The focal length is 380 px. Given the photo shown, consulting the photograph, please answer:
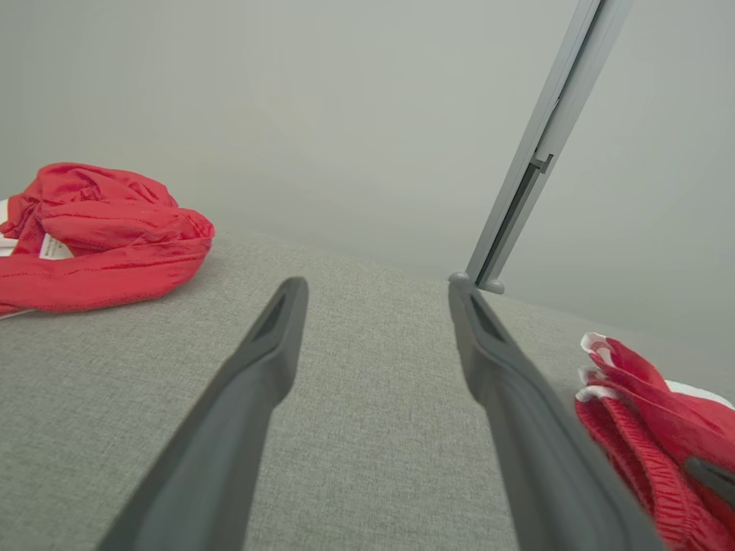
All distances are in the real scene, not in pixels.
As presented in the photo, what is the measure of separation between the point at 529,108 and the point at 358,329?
501 mm

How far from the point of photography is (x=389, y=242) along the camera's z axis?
73.1 centimetres

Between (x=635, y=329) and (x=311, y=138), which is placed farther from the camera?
(x=635, y=329)

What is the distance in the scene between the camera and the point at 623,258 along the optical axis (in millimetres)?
700

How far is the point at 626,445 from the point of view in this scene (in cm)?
22.7

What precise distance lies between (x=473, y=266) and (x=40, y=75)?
0.85m

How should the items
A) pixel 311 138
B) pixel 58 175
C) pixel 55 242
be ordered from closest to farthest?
pixel 55 242 < pixel 58 175 < pixel 311 138

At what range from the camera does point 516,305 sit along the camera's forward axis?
43.5 cm

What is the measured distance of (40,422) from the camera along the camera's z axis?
204 mm

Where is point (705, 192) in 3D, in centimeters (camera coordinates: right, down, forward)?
(60.8, -14.9, 62.0)

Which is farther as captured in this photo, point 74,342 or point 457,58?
point 457,58

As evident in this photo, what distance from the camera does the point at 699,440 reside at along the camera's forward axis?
0.20m

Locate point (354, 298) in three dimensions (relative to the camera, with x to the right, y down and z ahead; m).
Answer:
(-0.012, 0.022, 0.360)

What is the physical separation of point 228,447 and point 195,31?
2.337ft

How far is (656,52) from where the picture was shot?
53.2 cm

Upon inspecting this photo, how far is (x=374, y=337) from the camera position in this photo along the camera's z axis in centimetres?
31.5

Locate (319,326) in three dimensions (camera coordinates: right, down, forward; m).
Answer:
(-0.039, 0.042, 0.312)

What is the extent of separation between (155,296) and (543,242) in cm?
65.7

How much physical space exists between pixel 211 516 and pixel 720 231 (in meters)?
0.92

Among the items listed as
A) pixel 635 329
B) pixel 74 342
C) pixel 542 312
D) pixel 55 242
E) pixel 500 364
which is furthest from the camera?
pixel 635 329

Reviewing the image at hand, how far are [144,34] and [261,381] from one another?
74.2 cm

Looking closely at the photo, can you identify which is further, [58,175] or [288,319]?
[58,175]

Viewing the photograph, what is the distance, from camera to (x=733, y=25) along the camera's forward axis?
19.55 inches
